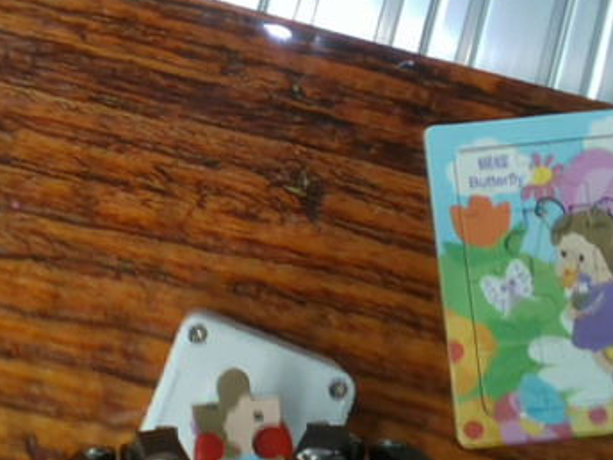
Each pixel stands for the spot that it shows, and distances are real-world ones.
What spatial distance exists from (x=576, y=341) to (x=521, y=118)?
0.353 feet

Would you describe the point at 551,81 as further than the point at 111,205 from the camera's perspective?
Yes

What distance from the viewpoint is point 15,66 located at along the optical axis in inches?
14.35

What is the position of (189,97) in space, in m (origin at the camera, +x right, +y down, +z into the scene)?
(-0.055, -0.062, 0.374)

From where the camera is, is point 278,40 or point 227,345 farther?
point 278,40

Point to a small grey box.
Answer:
[214,357]

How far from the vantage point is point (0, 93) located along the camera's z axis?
14.31 inches

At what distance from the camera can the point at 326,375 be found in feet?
1.012

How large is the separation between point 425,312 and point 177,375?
0.133 m

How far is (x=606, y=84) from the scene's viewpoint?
39.8 centimetres

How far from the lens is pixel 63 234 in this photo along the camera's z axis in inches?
14.37

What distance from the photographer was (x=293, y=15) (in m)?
0.382

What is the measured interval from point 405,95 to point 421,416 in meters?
0.151

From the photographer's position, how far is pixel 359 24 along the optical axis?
15.18 inches

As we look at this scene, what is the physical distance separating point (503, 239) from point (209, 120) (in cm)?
14.9

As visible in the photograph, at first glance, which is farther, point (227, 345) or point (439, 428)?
point (439, 428)

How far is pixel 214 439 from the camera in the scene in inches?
10.69

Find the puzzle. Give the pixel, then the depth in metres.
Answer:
(592, 277), 0.388 metres

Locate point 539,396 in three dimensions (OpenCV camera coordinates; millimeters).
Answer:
(107, 77, 384)
